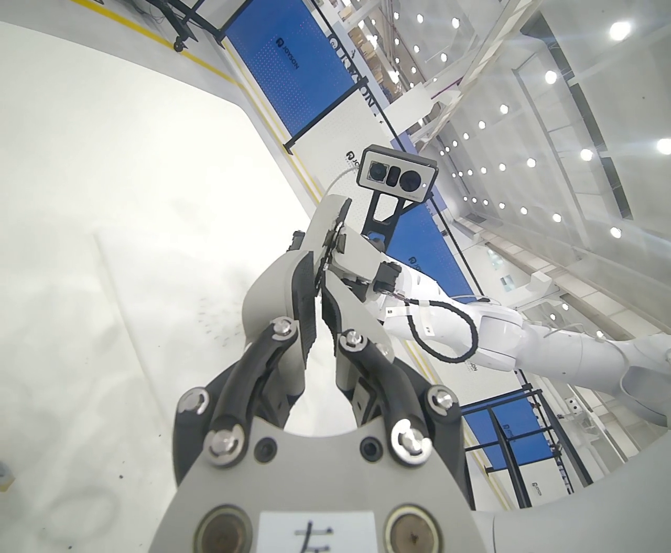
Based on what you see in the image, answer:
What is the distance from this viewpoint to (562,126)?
3.976m

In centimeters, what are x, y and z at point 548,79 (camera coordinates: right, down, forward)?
(368.7, -326.8, 374.8)

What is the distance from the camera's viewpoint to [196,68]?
201.4cm

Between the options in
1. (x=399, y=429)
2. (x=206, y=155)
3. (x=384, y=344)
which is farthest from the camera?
(x=206, y=155)

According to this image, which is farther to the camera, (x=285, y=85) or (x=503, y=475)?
(x=503, y=475)

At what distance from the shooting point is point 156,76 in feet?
1.248

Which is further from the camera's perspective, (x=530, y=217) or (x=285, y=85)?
(x=530, y=217)

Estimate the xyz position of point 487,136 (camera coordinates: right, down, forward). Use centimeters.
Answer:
(372.3, -321.6, 555.3)

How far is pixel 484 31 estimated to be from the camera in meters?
4.046

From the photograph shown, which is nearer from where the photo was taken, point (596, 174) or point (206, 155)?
point (206, 155)

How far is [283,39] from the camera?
2605 millimetres

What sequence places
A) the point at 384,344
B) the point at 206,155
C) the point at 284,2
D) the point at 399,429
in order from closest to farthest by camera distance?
1. the point at 399,429
2. the point at 384,344
3. the point at 206,155
4. the point at 284,2

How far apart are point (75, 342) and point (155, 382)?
0.067 meters

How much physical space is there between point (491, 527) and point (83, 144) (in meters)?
0.675

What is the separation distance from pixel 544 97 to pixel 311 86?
4.292 meters

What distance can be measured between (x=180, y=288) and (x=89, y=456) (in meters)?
0.156

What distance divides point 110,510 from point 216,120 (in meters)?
0.581

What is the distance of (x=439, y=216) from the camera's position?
2.926 m

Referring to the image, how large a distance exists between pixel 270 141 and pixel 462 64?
476.7cm

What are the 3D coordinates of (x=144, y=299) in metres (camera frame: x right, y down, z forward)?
(-0.169, 0.021, 0.228)

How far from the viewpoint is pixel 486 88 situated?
16.217 ft

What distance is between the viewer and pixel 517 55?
4029 mm

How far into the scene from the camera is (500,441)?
1648 mm
